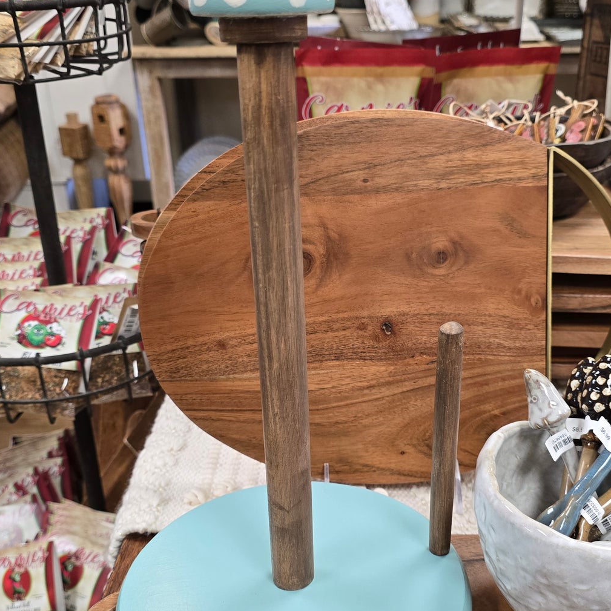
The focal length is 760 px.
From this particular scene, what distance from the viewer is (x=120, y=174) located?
2.16 meters

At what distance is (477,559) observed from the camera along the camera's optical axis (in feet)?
1.67

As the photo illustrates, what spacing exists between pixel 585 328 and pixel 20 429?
1359 millimetres

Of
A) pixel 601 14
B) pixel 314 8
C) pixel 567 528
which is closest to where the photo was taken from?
pixel 314 8

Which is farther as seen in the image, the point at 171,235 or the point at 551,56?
the point at 551,56

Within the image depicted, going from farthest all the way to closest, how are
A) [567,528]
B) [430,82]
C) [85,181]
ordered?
1. [85,181]
2. [430,82]
3. [567,528]

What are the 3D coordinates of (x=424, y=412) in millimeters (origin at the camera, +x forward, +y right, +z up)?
(597, 94, -84)

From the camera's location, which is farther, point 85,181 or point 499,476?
point 85,181

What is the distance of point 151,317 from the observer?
1.86 feet

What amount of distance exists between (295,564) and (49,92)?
2037 millimetres

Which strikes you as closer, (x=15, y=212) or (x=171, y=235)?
(x=171, y=235)

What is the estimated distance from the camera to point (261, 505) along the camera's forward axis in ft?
1.71

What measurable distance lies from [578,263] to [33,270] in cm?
65

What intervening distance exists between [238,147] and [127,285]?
0.41m

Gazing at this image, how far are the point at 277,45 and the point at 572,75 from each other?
6.08 feet

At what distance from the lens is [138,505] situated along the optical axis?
611 mm

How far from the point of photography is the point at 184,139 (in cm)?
233

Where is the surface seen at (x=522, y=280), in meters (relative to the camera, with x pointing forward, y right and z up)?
(0.58, 0.16, 0.02)

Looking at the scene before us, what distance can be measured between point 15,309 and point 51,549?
287mm

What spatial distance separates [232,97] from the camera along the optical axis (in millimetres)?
2349

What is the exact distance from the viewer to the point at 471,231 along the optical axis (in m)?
0.57

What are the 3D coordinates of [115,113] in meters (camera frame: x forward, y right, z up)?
(2.08, -0.51, 0.51)

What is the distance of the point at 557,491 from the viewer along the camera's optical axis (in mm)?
491
